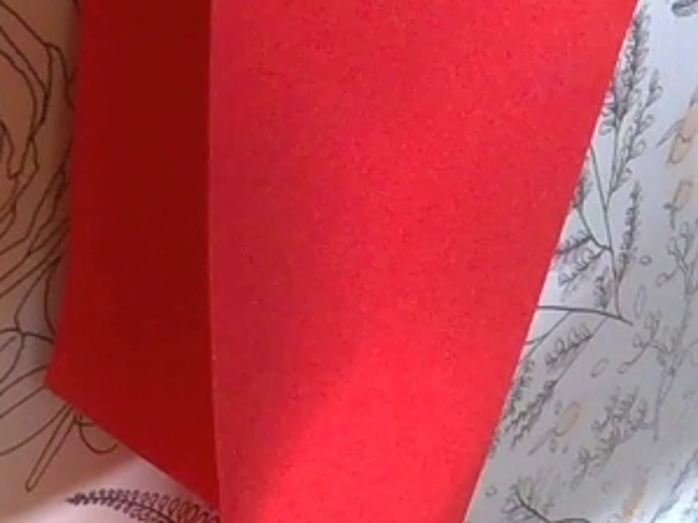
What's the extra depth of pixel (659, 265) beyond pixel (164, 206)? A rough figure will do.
132 mm
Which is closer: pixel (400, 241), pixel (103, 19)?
Pixel (103, 19)
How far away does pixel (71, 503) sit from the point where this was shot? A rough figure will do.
100 mm
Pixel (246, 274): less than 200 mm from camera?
Yes
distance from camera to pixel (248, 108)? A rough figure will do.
88 mm
